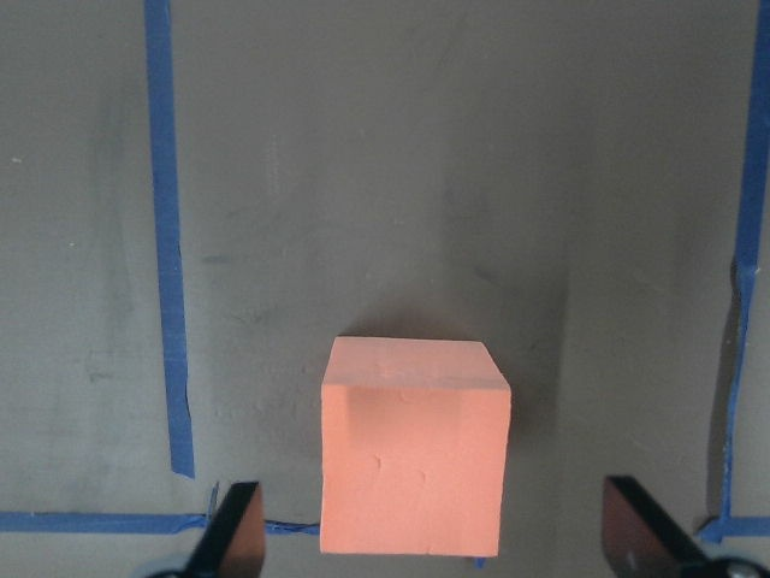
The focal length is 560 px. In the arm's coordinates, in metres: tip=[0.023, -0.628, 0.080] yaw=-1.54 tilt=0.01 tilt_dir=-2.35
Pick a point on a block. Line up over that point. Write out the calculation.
Block: pixel (414, 464)
Going straight down, the gripper lands at: (424, 463)
Error right in the image ≈ -0.004 m
Error up in the image ≈ 0.000 m
Image right, in the arm's axes = (cos(yaw), sin(yaw)) = (cos(-1.54), sin(-1.54)) = (0.031, -1.000)
Image up, in the arm's axes = (-sin(yaw), cos(yaw)) = (1.000, 0.031)
Move = error right × image right + error up × image up = -0.004 × (0.031, -1.000) + 0.000 × (1.000, 0.031) = (0.000, 0.004) m
New position = tip + move = (0.023, -0.628) + (0.000, 0.004) = (0.023, -0.624) m
Length of the move = √(0.000² + 0.004²) = 0.004 m
Already lined up (within 0.02 m)? 0.004 < 0.02, so yes
